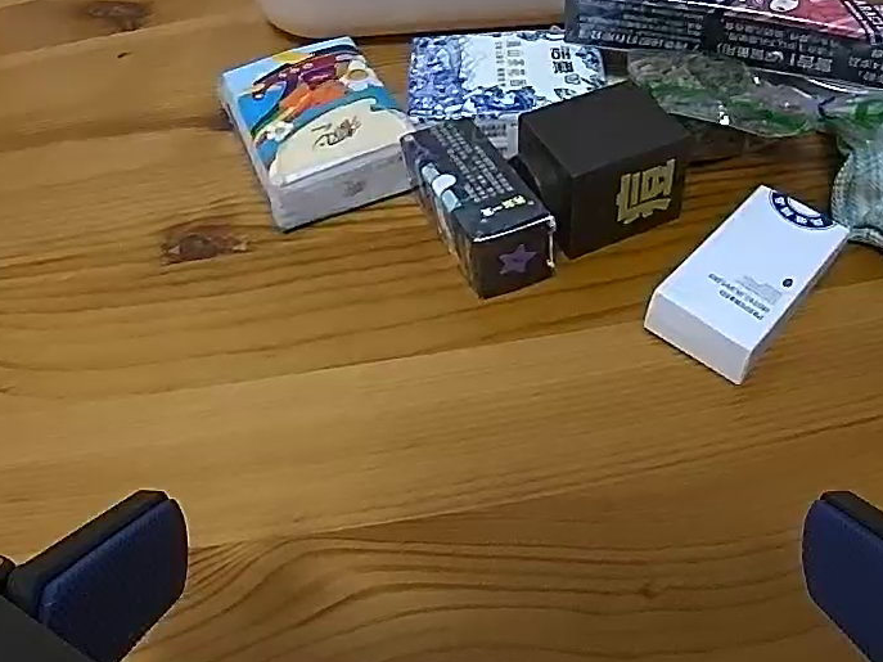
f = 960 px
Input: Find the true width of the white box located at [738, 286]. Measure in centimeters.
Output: 3.1 cm
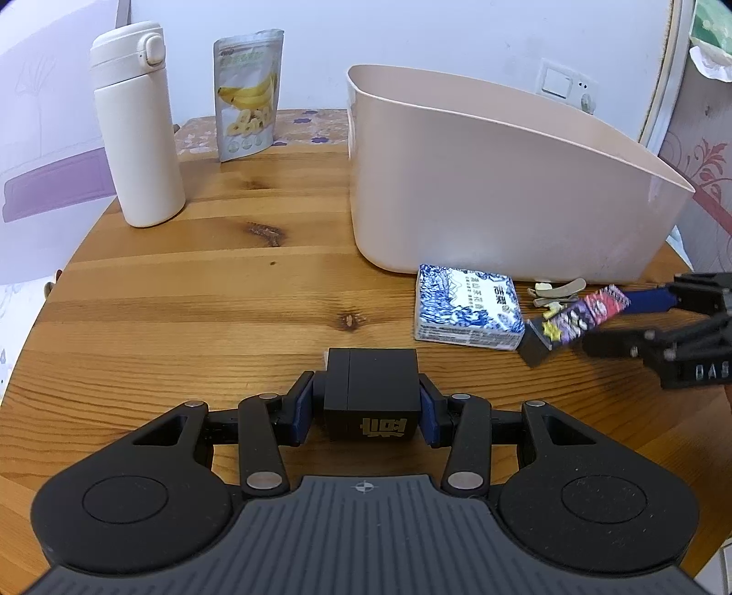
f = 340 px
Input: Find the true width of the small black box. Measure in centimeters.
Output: 3.6 cm
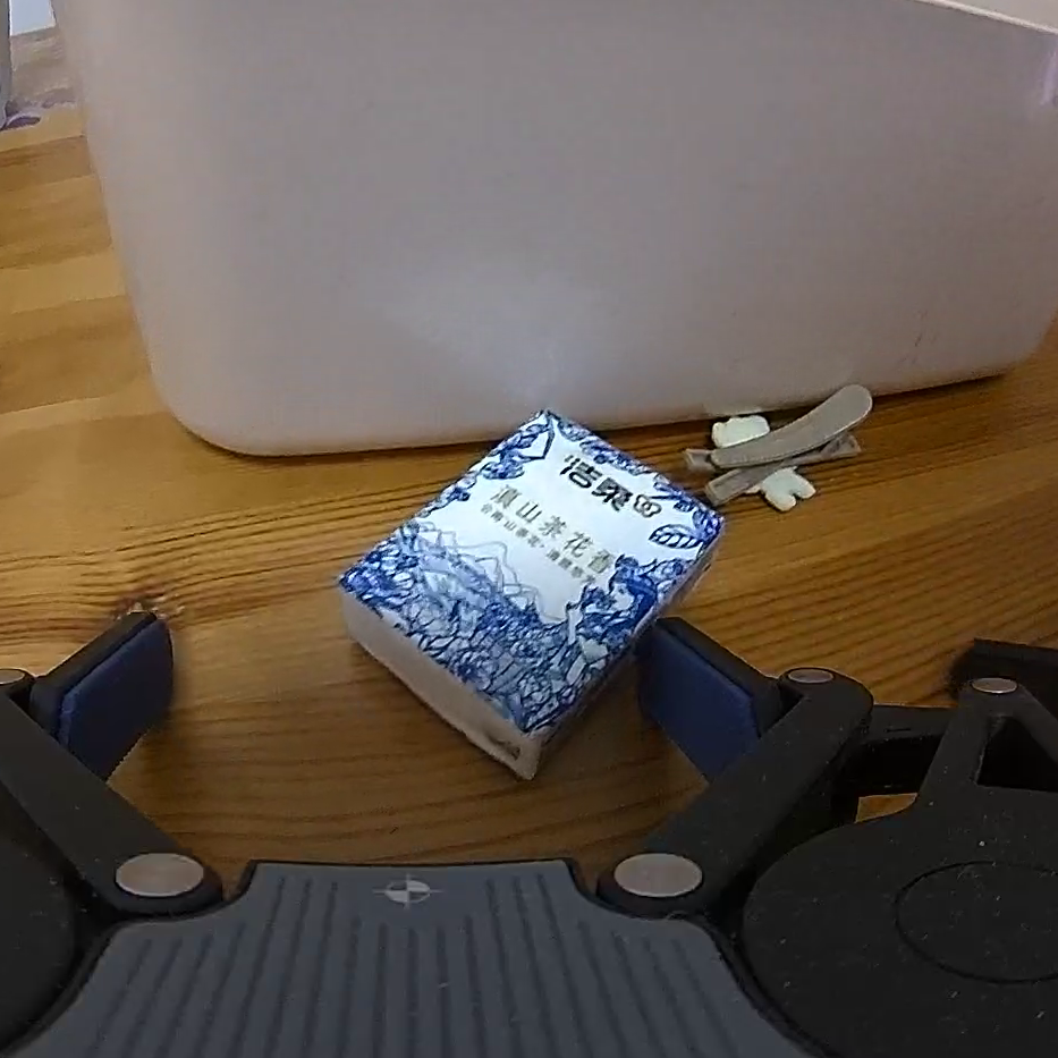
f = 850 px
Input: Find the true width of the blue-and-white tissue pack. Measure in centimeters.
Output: 6.0 cm
